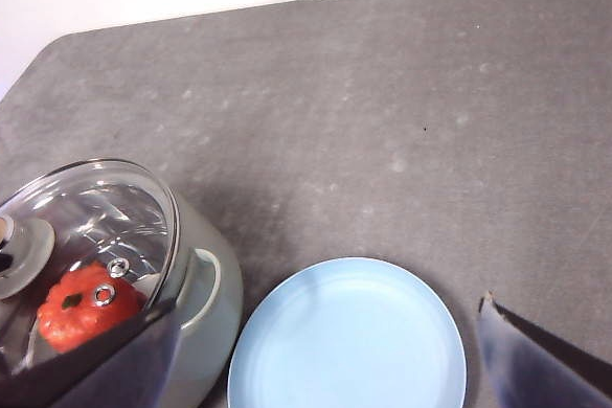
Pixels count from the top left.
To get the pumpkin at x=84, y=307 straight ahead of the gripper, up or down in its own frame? Down.
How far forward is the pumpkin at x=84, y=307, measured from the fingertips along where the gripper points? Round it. Around 23 centimetres.
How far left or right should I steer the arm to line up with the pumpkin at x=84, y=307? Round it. 20 centimetres to the left.
